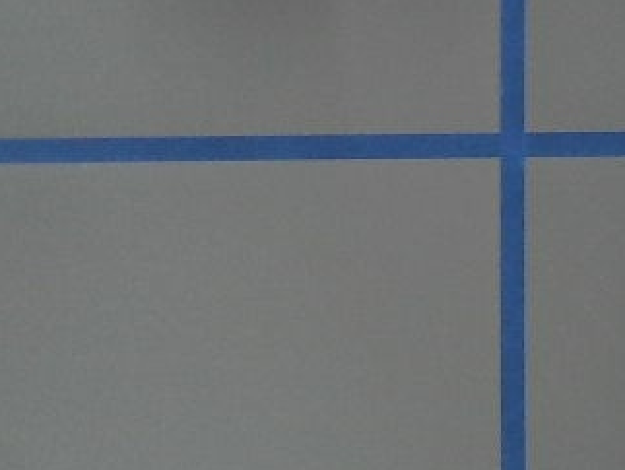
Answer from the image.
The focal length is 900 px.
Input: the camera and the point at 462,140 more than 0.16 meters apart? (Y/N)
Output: Y
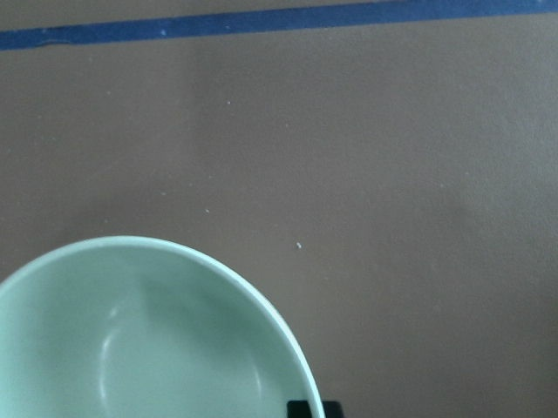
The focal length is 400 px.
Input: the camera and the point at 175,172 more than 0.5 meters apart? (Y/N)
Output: N
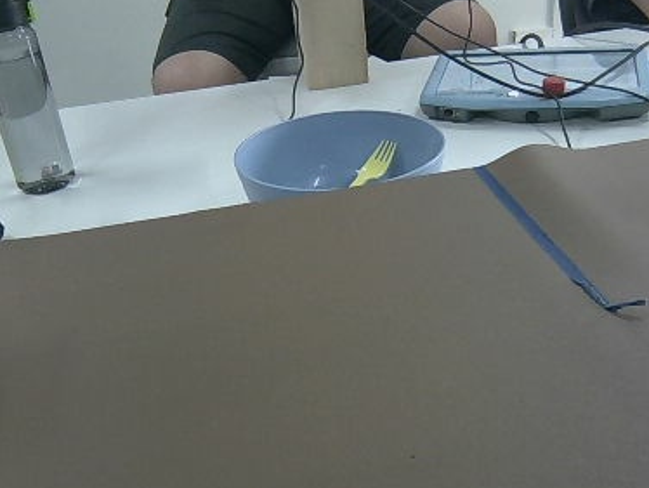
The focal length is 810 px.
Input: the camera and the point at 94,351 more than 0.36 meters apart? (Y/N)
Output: Y
